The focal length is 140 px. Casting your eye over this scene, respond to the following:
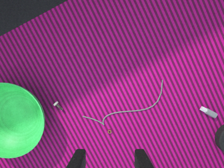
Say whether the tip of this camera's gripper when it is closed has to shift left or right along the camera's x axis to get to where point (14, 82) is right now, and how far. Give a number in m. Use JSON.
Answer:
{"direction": "left", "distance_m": 0.276}

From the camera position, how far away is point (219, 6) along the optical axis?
14.53 inches

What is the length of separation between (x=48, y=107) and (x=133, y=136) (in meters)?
0.26

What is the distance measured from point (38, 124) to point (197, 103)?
1.489ft

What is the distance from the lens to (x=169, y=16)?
372 mm

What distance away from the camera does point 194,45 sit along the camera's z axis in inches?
14.91

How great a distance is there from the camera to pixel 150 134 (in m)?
0.40

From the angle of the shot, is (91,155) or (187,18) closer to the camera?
(187,18)

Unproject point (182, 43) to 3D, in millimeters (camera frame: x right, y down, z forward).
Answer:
(193, -112, 379)

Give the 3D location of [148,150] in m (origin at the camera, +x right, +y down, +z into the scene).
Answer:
(0.107, 0.196, 0.407)

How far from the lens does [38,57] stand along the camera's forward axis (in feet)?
1.26

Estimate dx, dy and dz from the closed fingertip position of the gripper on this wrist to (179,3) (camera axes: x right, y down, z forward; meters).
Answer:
(0.184, -0.279, 0.250)

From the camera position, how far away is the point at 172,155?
40.8cm

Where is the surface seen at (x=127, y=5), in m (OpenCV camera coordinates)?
(0.043, -0.212, 0.371)

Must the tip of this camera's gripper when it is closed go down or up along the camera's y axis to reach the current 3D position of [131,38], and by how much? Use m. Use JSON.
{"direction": "up", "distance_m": 0.189}

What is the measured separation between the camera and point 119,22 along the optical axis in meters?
0.38

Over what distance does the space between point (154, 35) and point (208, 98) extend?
0.23 m

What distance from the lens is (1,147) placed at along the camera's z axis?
0.37 m

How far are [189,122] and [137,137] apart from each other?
0.15 metres

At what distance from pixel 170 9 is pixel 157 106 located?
268 mm

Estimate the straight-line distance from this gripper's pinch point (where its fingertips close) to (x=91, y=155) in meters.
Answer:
0.33

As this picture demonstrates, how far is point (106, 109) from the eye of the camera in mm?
397

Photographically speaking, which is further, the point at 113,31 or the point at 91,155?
the point at 91,155

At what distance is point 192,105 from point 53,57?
1.366 feet
